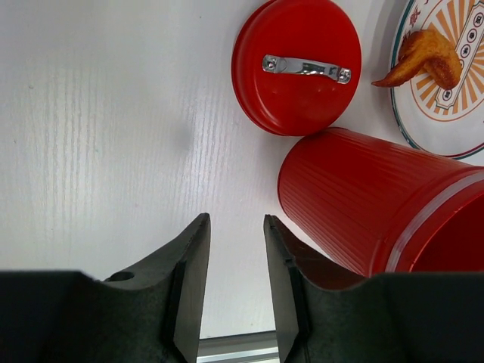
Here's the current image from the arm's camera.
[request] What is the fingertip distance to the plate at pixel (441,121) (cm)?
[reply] About 27.9 cm
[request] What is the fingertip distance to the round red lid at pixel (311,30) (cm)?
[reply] About 16.1 cm
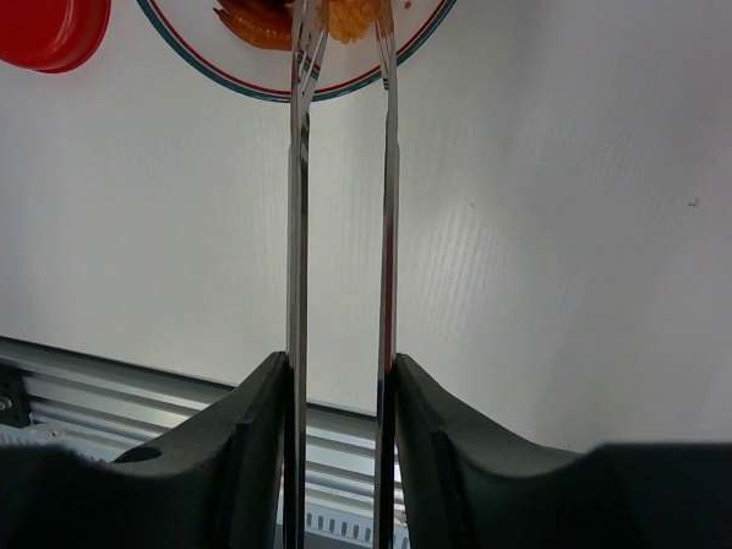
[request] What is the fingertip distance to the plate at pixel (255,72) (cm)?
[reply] About 19.5 cm
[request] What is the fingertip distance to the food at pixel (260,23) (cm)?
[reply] About 19.8 cm
